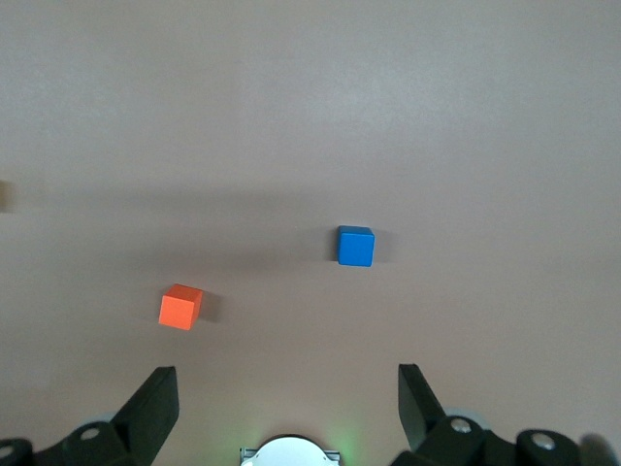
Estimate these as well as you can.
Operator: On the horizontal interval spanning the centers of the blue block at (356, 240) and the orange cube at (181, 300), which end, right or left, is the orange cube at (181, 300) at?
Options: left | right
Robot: left
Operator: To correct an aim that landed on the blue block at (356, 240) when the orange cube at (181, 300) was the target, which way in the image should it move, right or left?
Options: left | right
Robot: left
